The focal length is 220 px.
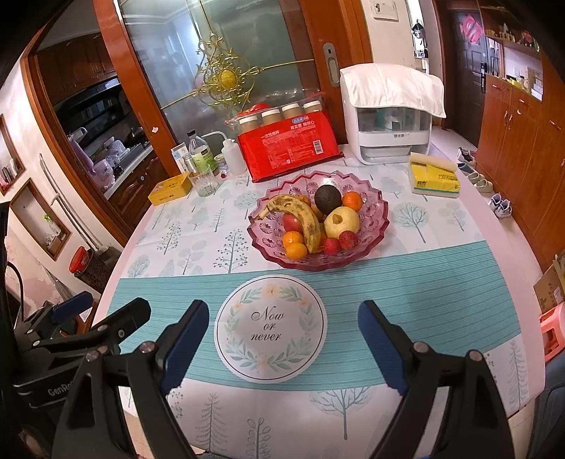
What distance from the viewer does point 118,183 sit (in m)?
1.222

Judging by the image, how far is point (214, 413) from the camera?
26.2 cm

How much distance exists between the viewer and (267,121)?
561 millimetres

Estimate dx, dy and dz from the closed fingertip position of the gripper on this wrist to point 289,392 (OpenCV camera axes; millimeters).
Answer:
(8, 191, 143)

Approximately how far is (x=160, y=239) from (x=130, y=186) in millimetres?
1207

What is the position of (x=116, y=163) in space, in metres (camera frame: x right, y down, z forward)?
(-1.328, -0.632, 1.245)

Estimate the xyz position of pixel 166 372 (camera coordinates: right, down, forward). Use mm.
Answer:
(-46, 51, 65)

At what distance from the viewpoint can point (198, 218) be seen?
2.001 ft

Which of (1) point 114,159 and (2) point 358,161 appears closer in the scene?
(2) point 358,161

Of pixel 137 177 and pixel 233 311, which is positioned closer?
pixel 233 311

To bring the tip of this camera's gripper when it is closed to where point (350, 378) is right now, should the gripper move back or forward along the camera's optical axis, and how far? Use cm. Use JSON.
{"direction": "forward", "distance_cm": 13.6}

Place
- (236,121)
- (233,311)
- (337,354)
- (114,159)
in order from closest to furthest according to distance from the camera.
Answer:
1. (337,354)
2. (233,311)
3. (236,121)
4. (114,159)

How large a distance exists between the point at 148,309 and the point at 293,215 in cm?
31.1

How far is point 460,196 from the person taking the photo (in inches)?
16.82

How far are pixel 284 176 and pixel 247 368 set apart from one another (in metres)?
0.532

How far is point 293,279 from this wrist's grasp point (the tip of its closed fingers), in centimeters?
27.7

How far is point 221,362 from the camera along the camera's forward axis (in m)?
0.324

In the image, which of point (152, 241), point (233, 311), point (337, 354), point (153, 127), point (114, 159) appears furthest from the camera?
point (114, 159)

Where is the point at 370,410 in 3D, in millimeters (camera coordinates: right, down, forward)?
(127, 243, 222)

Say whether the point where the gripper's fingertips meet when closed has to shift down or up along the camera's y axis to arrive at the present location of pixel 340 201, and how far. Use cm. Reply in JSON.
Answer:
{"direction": "up", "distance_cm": 12.1}

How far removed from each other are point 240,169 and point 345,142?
0.395 metres

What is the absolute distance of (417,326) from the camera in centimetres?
28.5

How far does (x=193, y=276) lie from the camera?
1.534 feet

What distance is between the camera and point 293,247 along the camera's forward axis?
0.381 meters

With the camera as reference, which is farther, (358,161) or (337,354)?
(358,161)

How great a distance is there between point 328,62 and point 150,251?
0.824 metres

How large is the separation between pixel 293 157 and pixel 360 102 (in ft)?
0.844
